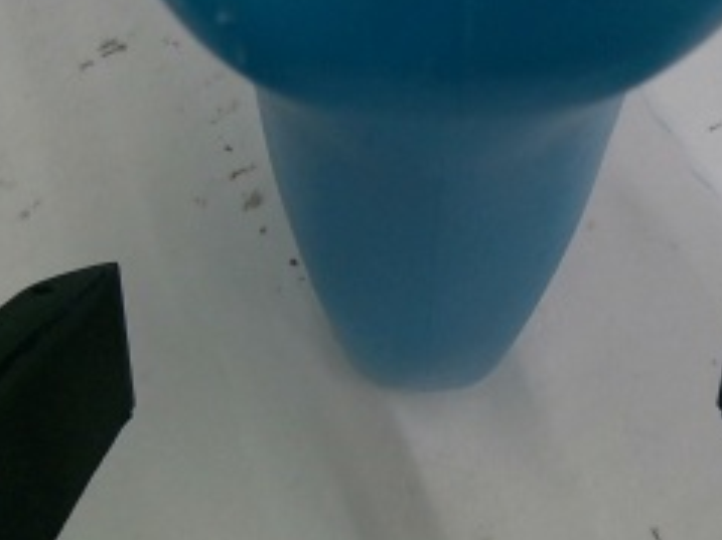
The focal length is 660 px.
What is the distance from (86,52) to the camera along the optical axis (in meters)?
0.21

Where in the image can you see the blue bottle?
[451, 119]

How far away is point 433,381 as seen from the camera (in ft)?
0.52

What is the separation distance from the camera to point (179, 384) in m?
0.18

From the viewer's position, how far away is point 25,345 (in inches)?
2.90

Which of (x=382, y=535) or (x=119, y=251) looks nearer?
(x=382, y=535)

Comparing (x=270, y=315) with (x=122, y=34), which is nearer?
(x=270, y=315)

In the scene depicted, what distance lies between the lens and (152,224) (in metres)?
0.19

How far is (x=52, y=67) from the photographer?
21.0 centimetres

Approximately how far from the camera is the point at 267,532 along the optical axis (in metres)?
0.16

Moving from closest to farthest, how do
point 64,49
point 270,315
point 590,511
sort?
point 590,511 → point 270,315 → point 64,49

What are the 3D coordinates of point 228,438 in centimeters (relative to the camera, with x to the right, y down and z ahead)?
(-3.4, 4.4, 17.1)

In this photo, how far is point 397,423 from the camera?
0.555ft

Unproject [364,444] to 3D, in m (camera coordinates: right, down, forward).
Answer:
(0.001, 0.045, 0.168)

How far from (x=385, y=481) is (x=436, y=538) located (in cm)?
1.8

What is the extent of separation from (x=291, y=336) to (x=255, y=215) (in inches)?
1.47

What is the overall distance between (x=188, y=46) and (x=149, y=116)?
27 mm

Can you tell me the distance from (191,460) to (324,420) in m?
0.04
